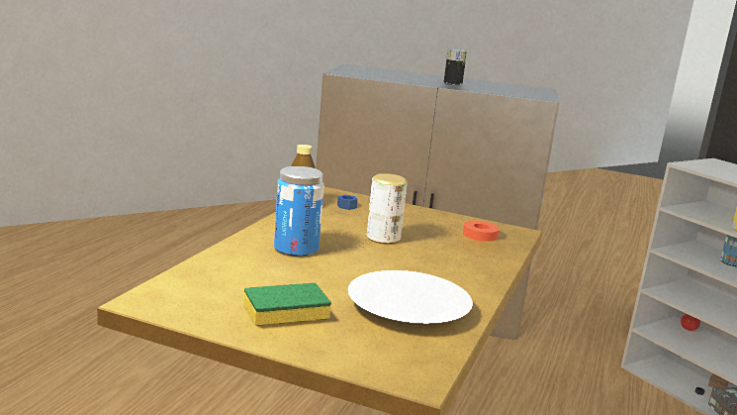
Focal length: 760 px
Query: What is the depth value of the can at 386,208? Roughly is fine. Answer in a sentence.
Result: The z-distance from the camera to the can at 386,208 is 5 feet.
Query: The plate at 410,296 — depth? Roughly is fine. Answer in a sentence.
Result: Along the camera's viewing axis, the plate at 410,296 is 4 feet out.
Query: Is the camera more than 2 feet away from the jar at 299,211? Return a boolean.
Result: True
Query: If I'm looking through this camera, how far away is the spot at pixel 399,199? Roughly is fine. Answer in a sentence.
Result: Along the camera's viewing axis, the spot at pixel 399,199 is 5 feet out.
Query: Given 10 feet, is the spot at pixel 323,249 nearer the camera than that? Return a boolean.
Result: True
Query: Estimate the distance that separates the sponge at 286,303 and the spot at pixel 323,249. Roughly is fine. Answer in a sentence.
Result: The segment joining the sponge at 286,303 and the spot at pixel 323,249 has a length of 1 foot.
